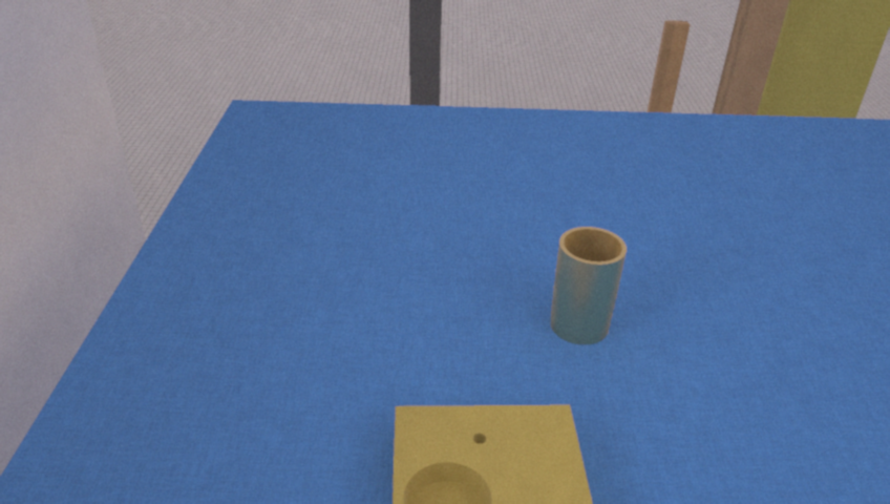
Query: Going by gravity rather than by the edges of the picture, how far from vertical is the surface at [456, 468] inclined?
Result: About 1 degree.
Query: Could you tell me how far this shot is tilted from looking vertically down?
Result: About 55 degrees.
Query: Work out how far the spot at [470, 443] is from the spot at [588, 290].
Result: About 14.3 centimetres.
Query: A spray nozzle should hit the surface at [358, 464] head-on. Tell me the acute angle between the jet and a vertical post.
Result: About 0 degrees.
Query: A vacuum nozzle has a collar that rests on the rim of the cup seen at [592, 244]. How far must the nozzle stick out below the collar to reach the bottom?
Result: About 6.8 centimetres.
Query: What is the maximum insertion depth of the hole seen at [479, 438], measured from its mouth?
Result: About 0.8 centimetres.
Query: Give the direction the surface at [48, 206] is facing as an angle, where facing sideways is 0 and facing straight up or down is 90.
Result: About 0 degrees.
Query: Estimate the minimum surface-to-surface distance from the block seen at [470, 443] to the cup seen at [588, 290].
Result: About 8.3 centimetres.
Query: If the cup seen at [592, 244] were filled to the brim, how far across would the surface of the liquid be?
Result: About 4.0 centimetres.
